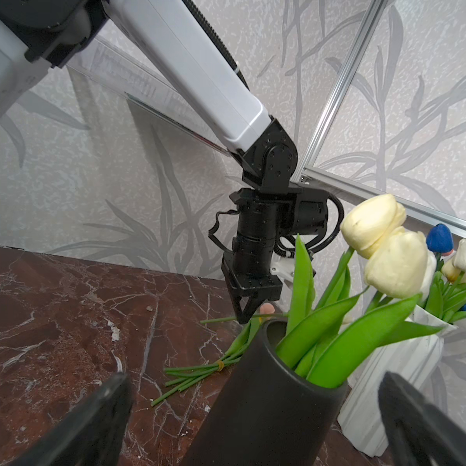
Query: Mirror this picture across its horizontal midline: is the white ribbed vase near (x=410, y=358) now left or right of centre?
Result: right
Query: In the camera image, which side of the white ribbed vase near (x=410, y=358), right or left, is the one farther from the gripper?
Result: right
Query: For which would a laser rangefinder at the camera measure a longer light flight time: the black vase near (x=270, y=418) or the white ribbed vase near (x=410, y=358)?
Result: the white ribbed vase
